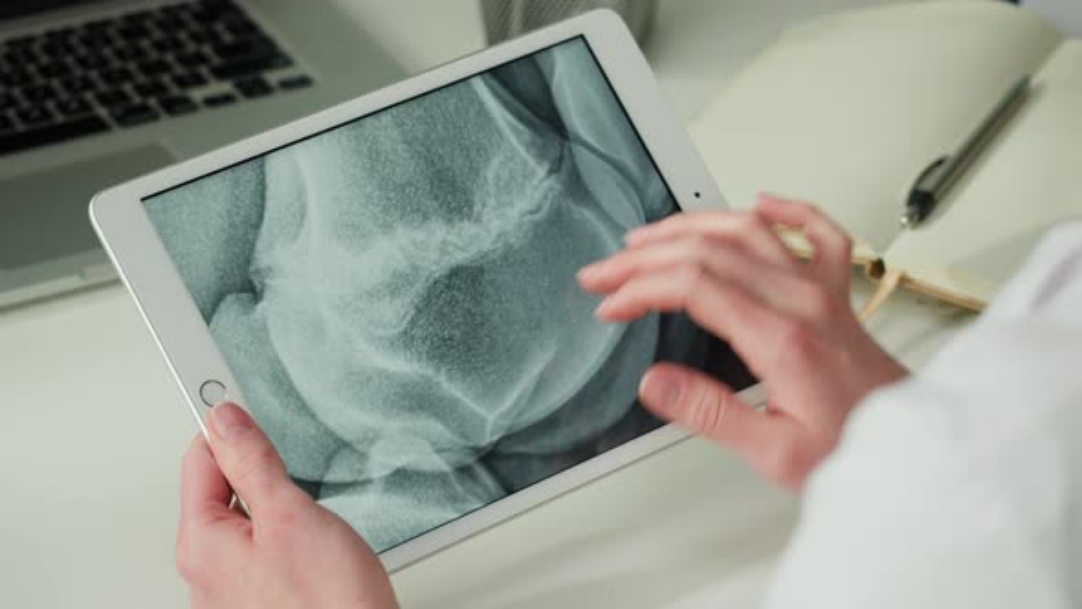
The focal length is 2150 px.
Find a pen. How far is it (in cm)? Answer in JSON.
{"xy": [960, 158], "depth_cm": 108.3}
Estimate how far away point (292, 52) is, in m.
1.183
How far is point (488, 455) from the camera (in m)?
0.915
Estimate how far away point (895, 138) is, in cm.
111.1
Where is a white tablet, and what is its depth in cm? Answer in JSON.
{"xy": [426, 281], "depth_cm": 92.9}
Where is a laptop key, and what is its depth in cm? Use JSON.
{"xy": [250, 66], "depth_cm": 117.0}
